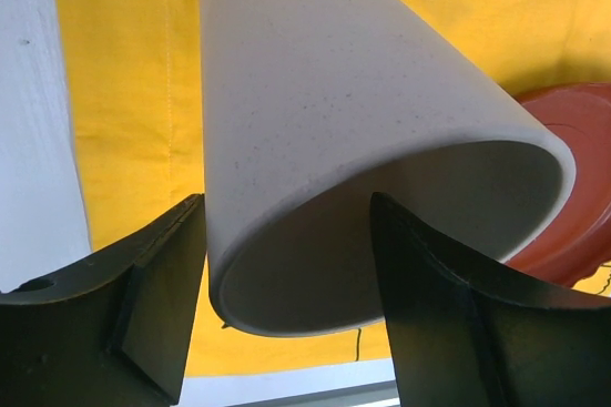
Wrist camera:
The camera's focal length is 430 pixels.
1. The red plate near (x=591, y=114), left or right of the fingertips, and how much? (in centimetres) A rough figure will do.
Just about 18 cm right.
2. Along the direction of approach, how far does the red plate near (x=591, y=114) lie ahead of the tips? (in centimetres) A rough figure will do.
About 10 cm.
